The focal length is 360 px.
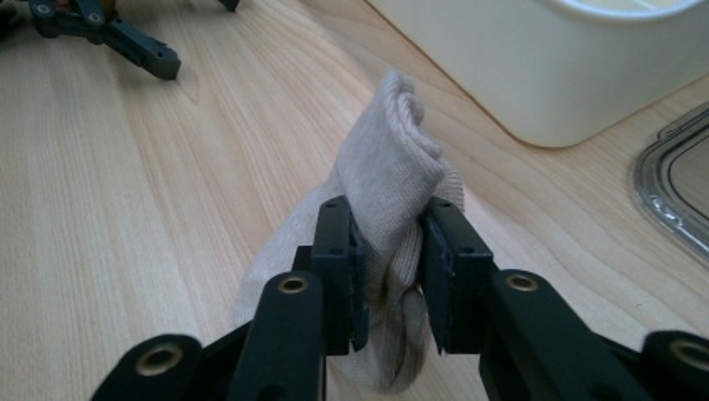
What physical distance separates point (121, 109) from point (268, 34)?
112 mm

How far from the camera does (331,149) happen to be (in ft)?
0.653

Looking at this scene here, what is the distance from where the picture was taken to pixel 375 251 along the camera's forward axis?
91mm

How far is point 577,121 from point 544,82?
0.028m

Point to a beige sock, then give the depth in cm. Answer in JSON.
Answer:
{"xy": [393, 192], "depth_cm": 9.1}

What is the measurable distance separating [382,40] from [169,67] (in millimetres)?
139

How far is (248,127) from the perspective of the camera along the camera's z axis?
21.4 cm

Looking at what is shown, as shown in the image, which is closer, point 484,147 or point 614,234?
point 614,234

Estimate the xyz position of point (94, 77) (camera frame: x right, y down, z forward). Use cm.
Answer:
(-18.4, -8.7, 25.6)

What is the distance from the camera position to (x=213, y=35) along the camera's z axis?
0.883ft

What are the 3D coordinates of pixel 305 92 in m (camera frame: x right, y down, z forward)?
(-0.030, -0.067, 0.225)

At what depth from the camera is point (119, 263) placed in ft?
0.574

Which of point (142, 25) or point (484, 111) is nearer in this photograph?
point (484, 111)

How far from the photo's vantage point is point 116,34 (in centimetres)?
21.9

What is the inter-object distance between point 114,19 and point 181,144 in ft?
0.301

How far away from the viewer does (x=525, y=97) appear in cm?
16.7

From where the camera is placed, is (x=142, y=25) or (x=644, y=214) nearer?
(x=644, y=214)

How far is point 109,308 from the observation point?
0.163 metres
